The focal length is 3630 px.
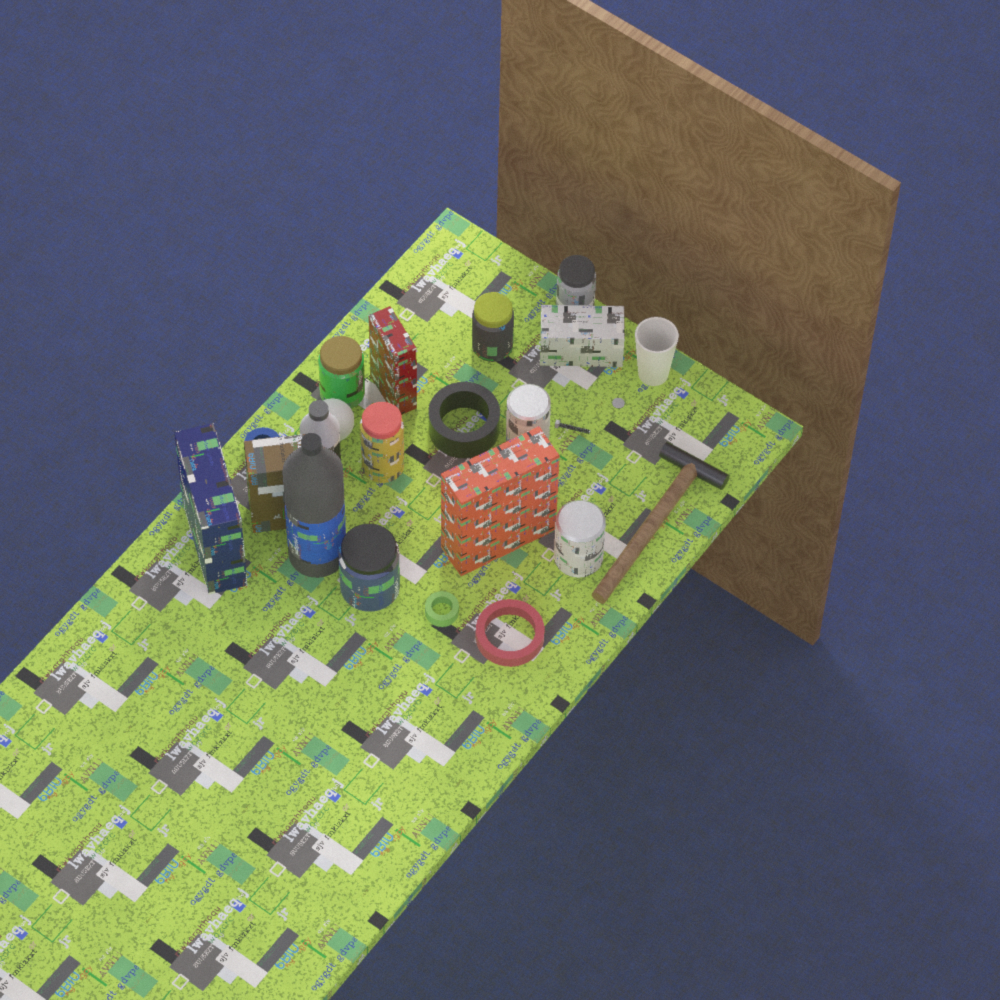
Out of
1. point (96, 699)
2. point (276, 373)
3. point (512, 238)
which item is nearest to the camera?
point (96, 699)

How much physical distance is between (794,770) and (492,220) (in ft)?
4.21

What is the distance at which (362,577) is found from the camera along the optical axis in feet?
17.50

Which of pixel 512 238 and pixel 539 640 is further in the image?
pixel 512 238

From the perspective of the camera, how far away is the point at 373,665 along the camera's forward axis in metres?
5.37

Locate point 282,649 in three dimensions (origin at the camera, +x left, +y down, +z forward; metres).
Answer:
(0.322, 0.222, 5.385)

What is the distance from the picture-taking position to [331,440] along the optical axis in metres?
5.44

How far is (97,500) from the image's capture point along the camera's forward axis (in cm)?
656.5

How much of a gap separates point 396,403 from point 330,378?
112 millimetres

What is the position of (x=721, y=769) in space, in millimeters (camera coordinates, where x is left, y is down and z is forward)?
(-384, 467, 6296)

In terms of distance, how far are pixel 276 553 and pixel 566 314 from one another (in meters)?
0.59

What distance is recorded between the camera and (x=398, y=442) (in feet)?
17.91

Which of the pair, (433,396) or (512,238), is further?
(512,238)

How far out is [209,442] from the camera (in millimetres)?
5344

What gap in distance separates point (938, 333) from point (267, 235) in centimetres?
127.7

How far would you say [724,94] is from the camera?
17.638 ft

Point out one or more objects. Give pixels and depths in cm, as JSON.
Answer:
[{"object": "cup", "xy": [655, 349], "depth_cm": 563.6}, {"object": "jar", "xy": [369, 567], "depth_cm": 532.2}]

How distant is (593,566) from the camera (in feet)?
17.84
